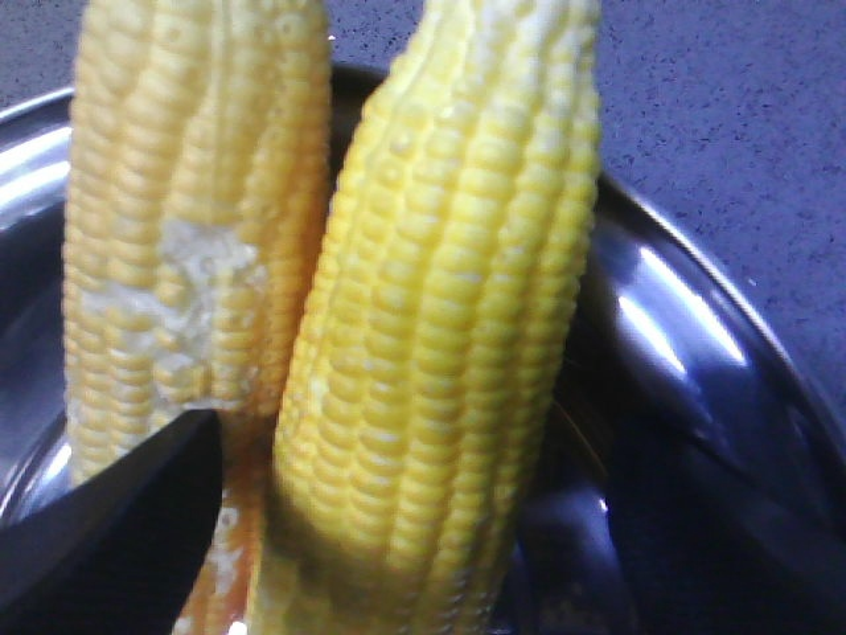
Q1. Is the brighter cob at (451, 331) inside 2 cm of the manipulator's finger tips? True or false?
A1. false

